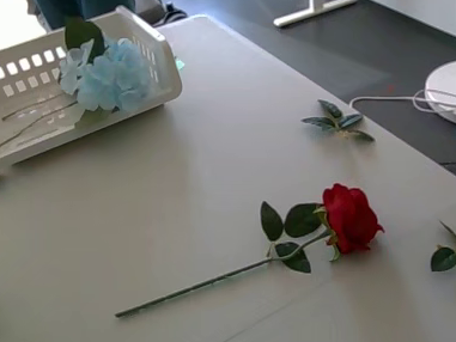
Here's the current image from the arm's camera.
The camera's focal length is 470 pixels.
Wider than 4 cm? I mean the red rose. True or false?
true
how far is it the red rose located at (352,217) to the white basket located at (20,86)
78 cm
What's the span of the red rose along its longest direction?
9 cm
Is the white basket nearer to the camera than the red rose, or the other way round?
the red rose
